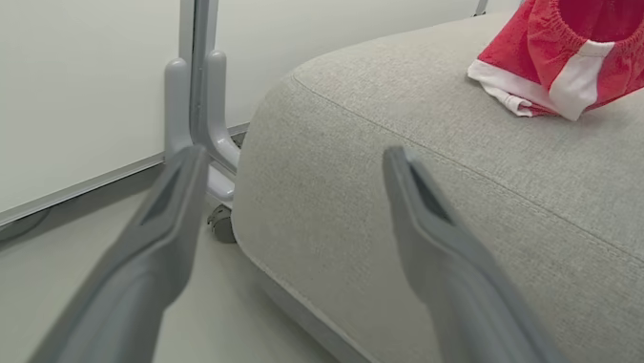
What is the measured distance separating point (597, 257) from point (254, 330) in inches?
16.73

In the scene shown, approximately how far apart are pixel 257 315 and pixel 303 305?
0.132 metres

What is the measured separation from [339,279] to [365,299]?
3.2 cm

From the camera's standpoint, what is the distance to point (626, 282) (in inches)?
12.08

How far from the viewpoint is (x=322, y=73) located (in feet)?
1.548

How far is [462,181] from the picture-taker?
0.364 meters

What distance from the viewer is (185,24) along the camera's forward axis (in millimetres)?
668

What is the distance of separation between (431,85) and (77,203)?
599 millimetres

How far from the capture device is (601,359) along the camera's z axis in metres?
0.315

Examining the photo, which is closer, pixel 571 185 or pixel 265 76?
pixel 571 185

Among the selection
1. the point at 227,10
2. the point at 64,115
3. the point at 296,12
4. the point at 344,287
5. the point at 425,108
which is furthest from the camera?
the point at 296,12

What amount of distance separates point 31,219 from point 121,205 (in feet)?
0.427

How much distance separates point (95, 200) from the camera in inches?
29.89

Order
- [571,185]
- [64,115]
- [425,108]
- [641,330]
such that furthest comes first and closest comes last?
1. [64,115]
2. [425,108]
3. [571,185]
4. [641,330]

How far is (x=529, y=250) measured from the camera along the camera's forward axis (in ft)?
1.101

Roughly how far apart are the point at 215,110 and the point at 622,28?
2.002 feet

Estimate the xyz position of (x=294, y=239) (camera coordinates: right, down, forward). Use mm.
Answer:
(-28, 58, 483)

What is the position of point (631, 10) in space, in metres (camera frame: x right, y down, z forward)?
(0.245, -0.134, 0.353)

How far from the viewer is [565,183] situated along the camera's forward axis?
1.130ft

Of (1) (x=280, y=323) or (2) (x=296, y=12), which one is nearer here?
(1) (x=280, y=323)

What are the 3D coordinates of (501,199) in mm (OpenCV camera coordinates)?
(133, 13, 349)

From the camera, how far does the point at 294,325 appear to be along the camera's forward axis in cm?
63.2

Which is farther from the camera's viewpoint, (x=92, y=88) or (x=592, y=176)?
(x=92, y=88)
